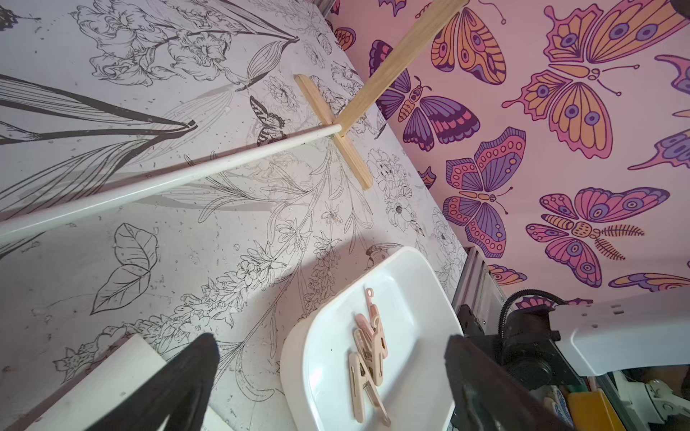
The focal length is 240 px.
Input: What is the distance that the fingertips are from the clothespeg at 360,378, in cm?
Output: 20.9
Input: How far should you strafe to line up with the white plastic tray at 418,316, in cm? Count right as positive.
Output: 12.8
Input: How far ahead along the tool axis is the white plastic tray from the TCP, in cm?
Output: 19.7
